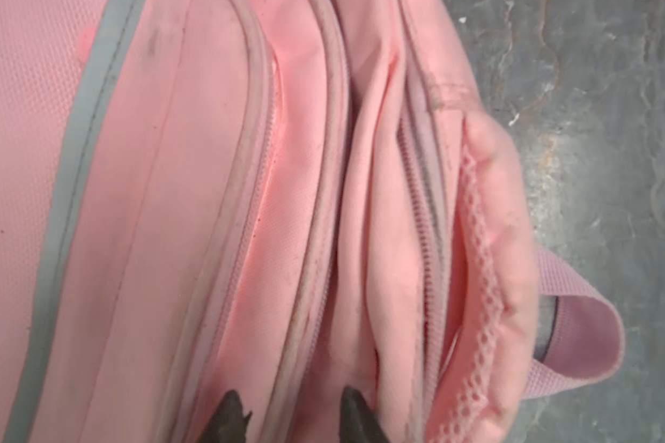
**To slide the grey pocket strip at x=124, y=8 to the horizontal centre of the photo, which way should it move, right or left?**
right

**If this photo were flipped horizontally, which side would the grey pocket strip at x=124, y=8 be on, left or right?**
right

